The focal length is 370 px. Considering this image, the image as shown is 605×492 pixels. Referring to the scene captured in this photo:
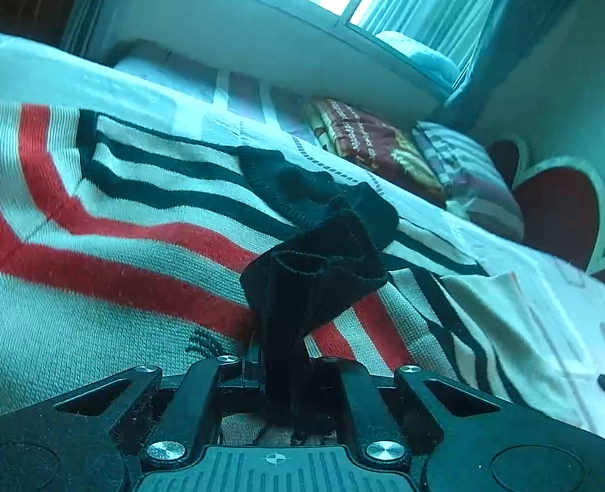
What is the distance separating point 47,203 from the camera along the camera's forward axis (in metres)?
0.14

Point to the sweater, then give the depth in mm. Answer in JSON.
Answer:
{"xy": [117, 258], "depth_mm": 135}

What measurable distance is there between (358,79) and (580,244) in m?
1.38

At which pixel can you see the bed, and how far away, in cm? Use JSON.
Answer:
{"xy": [551, 308], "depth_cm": 41.2}

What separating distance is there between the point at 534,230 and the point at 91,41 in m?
2.26

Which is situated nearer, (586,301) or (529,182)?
(586,301)

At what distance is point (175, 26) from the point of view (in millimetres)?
1412

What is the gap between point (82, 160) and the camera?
6.62 inches

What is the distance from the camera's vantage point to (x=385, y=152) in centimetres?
132.6

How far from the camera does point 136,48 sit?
3.962 feet

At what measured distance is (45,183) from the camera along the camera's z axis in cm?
14.2

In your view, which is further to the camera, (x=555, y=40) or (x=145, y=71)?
(x=555, y=40)

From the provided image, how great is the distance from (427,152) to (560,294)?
1.31 metres

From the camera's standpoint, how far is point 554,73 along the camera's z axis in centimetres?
174.7

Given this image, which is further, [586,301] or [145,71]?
[145,71]

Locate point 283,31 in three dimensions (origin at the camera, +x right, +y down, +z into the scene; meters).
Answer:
(-0.076, -1.015, 1.564)

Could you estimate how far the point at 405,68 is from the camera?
1804 mm

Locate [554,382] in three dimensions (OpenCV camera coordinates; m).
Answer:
(0.229, 0.120, 0.264)

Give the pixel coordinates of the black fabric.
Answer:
[311,278]

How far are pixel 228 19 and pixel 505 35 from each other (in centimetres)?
148.5
